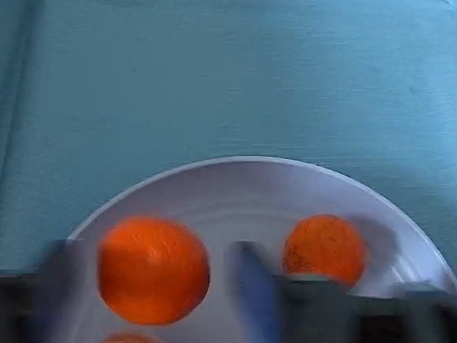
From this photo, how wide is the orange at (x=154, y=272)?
Around 29 millimetres, I'd say.
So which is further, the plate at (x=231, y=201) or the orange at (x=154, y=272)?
The plate is further.
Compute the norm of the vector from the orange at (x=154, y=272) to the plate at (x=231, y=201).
I'd say 108 millimetres.
